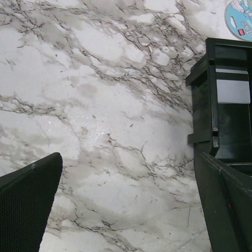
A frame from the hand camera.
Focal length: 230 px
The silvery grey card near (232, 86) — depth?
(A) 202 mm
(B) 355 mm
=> (B) 355 mm
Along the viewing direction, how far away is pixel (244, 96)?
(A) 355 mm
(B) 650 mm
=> (A) 355 mm
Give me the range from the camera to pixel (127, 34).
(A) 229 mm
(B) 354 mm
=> (B) 354 mm
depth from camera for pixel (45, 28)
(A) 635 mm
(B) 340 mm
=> (B) 340 mm
